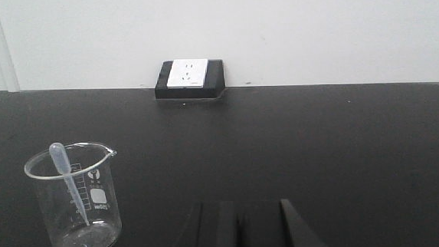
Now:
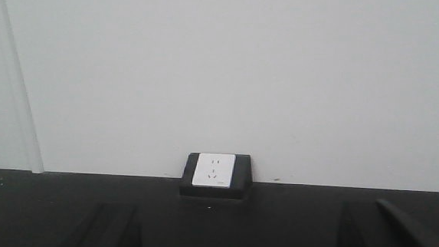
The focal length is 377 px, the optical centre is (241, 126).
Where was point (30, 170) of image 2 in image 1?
[6, 90]
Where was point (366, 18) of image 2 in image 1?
out of view
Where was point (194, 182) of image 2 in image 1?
[168, 84]
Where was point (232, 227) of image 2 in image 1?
[206, 114]
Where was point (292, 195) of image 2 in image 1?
[262, 92]
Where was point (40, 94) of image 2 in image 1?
[11, 9]
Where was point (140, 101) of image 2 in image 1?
[111, 10]
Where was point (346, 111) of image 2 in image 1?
[311, 8]
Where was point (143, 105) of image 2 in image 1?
[115, 14]
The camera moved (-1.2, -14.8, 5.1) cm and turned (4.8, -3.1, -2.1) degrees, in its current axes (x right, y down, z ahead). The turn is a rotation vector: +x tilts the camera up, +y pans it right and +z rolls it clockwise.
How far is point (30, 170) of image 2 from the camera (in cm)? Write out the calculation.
Same point in image 1: (6, 90)
Lens distortion: small
With the camera's turn undone = (6, 90) rotated by (-4.8, 3.1, 2.1) degrees = (35, 114)
Shift in y = 114 − 170 = -56 px
Pixels from centre = 114 − 126 = -12 px
Depth = (focal length × move down − pixels from centre × move ahead) ÷ shift = (377 × (-14.8) − (-12) × 5.1) ÷ (-56) = (-5579.6 − (-61.2)) ÷ (-56) = -5518.4 ÷ (-56) = 98.5 cm
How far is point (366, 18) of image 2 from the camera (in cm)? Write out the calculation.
Same point in image 1: out of view, so can't triangulate
Depth ≈ 71.3 cm
